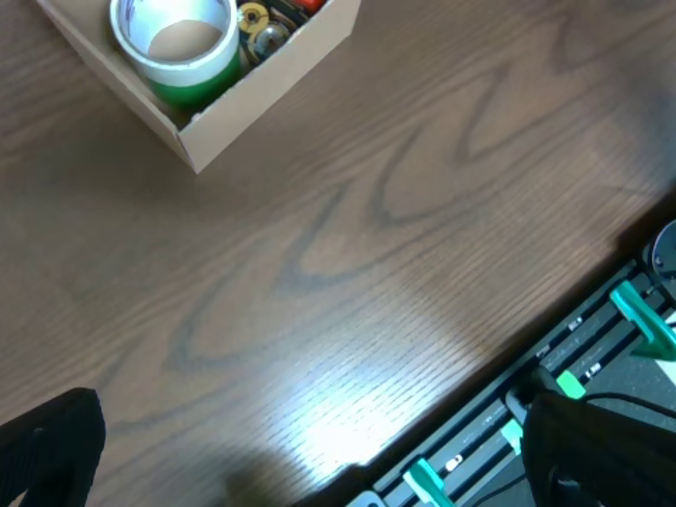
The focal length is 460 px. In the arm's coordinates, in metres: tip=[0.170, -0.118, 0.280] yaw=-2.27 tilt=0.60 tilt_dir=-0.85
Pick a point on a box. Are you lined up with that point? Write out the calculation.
Box: at (265, 92)
Spot straight below the gripper: (274, 340)
Error right in the image ≈ -0.011 m
Error up in the image ≈ 0.195 m
Image right, in the arm's axes = (cos(yaw), sin(yaw)) = (cos(-2.27), sin(-2.27)) = (-0.644, -0.765)
Image up, in the arm's axes = (-sin(yaw), cos(yaw)) = (0.765, -0.644)
Move = error right × image right + error up × image up = -0.011 × (-0.644, -0.765) + 0.195 × (0.765, -0.644) = (0.156, -0.117) m
Target = tip + move = (0.170, -0.118) + (0.156, -0.117) = (0.326, -0.235) m
Length of the move = √(0.156² + (-0.117)²) = 0.195 m
Lined up (within 0.02 m)? 0.195 ≥ 0.02, so no
